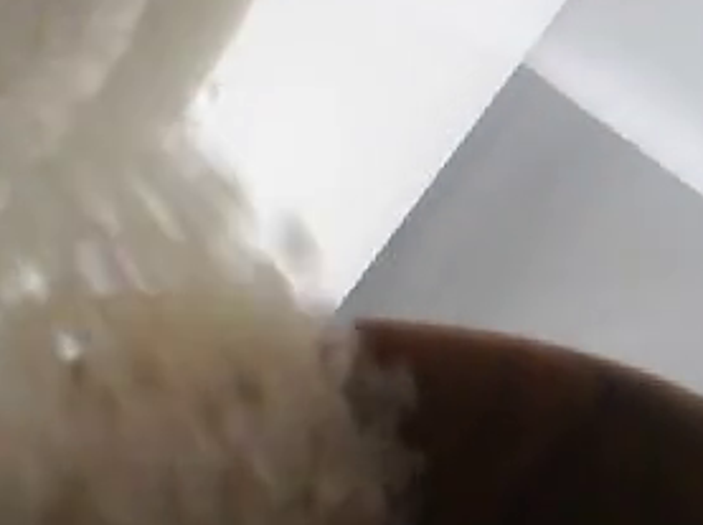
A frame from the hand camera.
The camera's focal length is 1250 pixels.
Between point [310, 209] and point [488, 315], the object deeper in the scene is point [488, 315].
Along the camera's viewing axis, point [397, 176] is 374 millimeters out.
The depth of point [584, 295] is 442 millimeters.
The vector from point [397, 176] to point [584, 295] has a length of 104 millimeters.
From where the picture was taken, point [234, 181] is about 291 millimeters away.
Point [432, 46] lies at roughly 337 millimeters from the camera.
